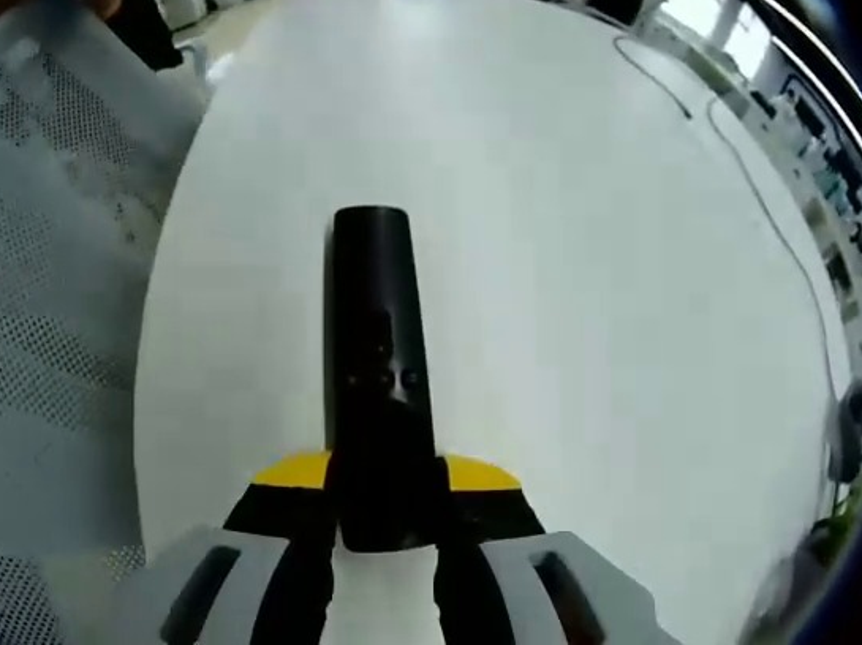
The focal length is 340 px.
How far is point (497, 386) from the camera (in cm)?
13.8
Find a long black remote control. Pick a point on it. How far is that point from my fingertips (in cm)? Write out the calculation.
Where the fingertips would meet: pixel (410, 430), depth ≈ 12.8 cm
Long black remote control: pixel (385, 443), depth ≈ 10.8 cm
Ahead = object depth − fingertip depth = 10.8 − 12.8 = -2.0 cm
Right of the fingertips ≈ -1.0 cm
Down from the fingertips ≈ -0.4 cm
Distance = √(ahead² + right² + down²) = √((-2.0)² + (-1.0)² + (-0.4)²) = 2.3 cm
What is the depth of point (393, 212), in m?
0.15
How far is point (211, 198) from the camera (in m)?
0.18
